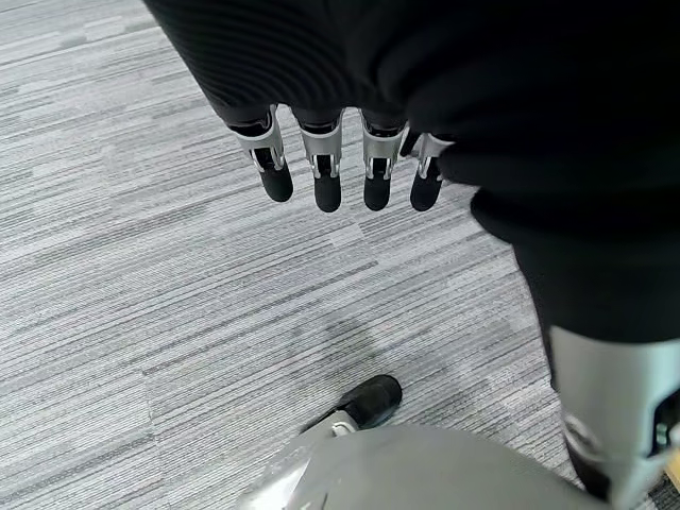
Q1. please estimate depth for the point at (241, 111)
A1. 10.3 centimeters or so.

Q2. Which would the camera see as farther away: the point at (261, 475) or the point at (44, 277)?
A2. The point at (44, 277) is further.

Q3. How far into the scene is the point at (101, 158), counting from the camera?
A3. It's roughly 78.1 centimeters from the lens.

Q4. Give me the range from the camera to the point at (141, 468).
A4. Around 53.3 centimeters.

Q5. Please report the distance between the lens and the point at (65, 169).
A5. Its depth is about 76.7 centimeters.

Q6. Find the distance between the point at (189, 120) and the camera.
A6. Maybe 82.8 centimeters.

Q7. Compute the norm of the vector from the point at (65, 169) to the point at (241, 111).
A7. Somewhere around 92.8 centimeters.

